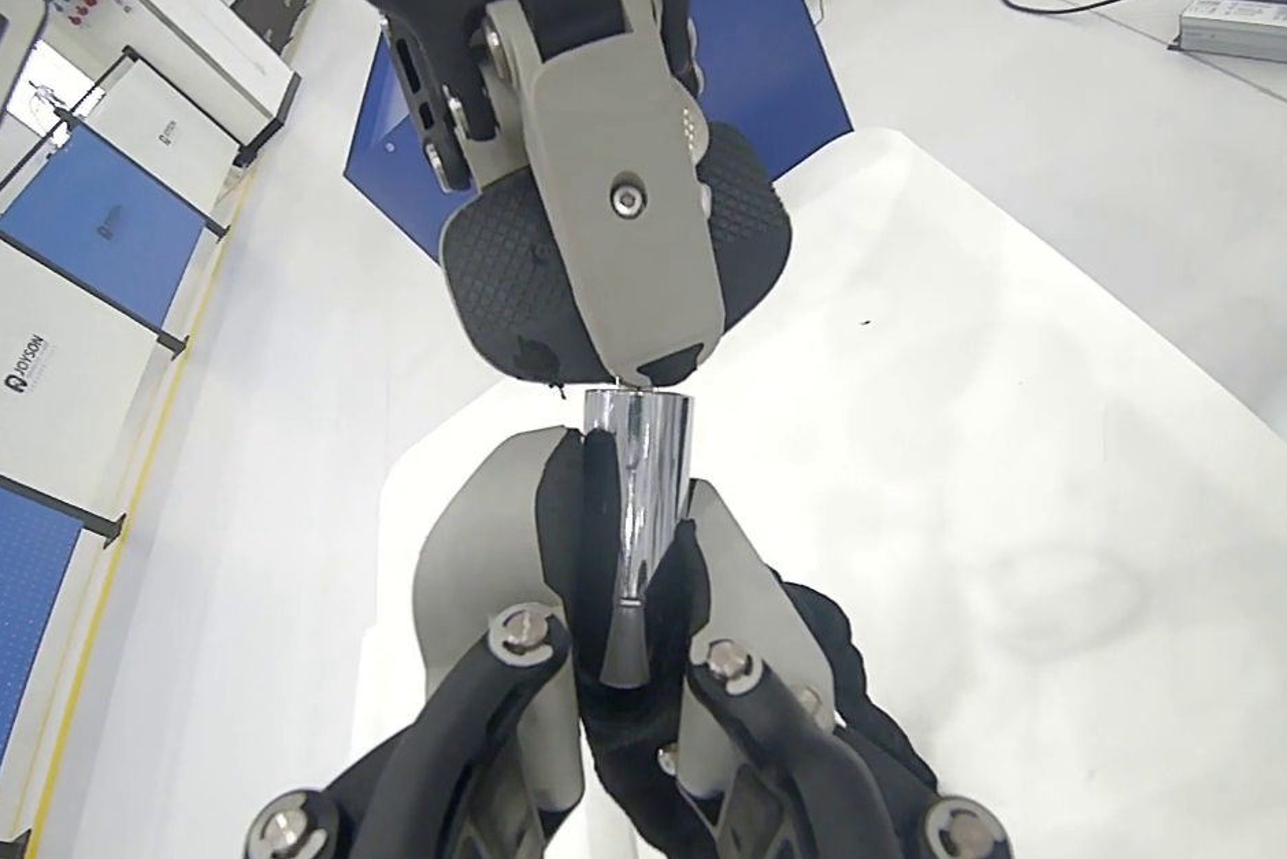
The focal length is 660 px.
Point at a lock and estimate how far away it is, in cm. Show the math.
Location: (645, 500)
Edges: (631, 687), (637, 390)
Size in pixels = √((637 − 631)² + (687 − 390)²) = 297 px
True size ≈ 5.0 cm
Depth = focal length × true size / size in pixels = 660 × 5.0 / 297 = 11.1 cm
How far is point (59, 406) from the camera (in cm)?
315.2
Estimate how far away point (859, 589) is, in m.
0.368
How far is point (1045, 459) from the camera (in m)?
0.344
